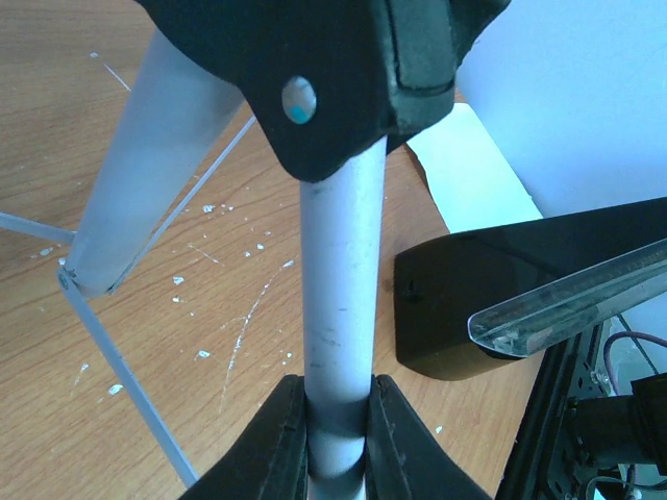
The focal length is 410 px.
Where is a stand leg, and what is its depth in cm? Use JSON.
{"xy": [341, 207], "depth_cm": 6.0}
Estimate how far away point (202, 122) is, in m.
0.084
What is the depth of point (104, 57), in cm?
26.9
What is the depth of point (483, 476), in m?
0.337
